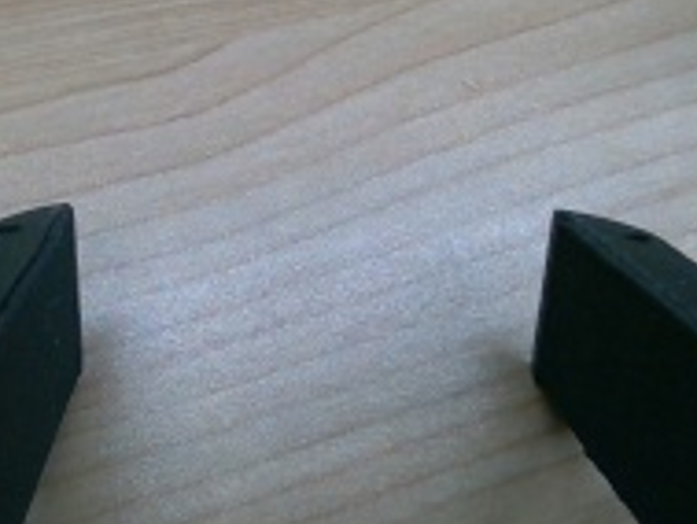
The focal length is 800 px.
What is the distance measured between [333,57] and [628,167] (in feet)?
0.169

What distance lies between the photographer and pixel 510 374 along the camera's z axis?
0.117m

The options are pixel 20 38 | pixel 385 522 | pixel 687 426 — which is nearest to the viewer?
pixel 687 426

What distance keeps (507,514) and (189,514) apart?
1.60 inches

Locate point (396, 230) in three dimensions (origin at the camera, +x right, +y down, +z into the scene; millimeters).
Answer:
(7, -5, 125)

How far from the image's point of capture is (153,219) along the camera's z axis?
11.9 cm

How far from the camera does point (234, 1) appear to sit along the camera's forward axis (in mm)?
140

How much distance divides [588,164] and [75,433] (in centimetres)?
9.0

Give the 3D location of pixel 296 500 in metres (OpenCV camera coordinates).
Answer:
(-0.007, 0.030, 0.104)

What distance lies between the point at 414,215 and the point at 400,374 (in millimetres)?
26

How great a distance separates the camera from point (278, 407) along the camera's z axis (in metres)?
0.109

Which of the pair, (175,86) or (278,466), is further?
(175,86)

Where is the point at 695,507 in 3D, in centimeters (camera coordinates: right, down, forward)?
(2.9, 2.1, 7.4)

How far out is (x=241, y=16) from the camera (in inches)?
5.47

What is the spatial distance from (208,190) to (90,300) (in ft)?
0.083

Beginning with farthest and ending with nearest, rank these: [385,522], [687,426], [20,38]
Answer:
1. [20,38]
2. [385,522]
3. [687,426]

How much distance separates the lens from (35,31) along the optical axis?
5.17 inches

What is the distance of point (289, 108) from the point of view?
0.132m

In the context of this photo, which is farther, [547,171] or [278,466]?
[547,171]

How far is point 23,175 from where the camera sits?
0.119 m

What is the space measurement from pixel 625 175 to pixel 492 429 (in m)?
0.050

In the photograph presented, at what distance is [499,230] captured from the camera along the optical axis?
0.128 m

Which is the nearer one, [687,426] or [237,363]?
[687,426]
